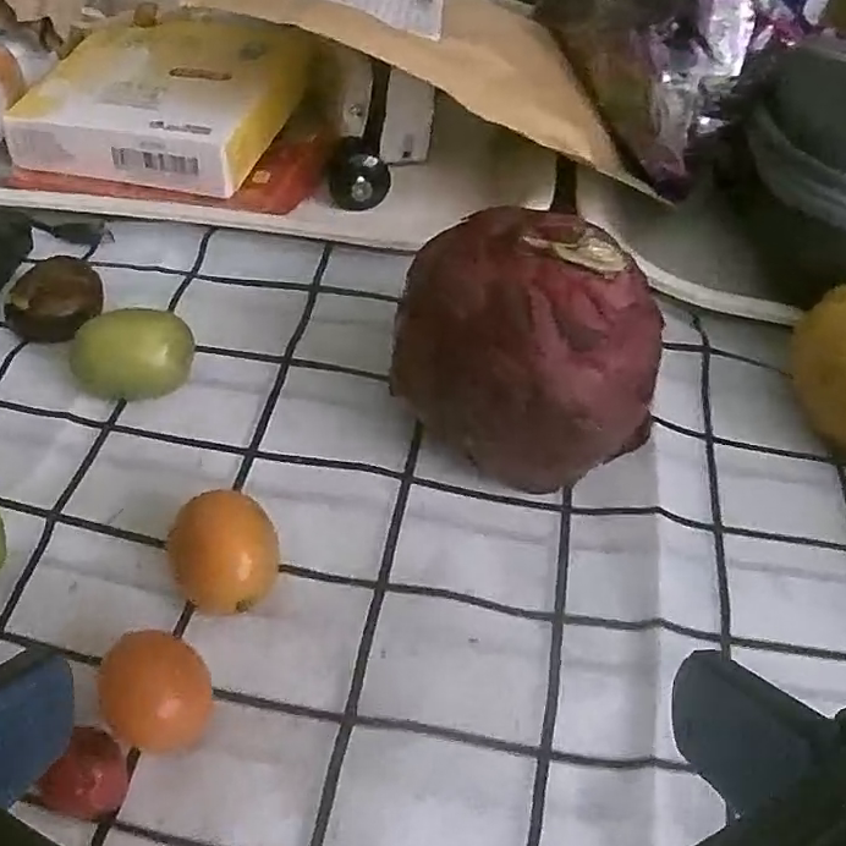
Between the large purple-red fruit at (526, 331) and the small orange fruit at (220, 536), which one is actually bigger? the large purple-red fruit
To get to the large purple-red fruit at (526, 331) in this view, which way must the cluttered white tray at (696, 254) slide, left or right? left
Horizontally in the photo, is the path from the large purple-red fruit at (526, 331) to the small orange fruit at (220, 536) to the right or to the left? left
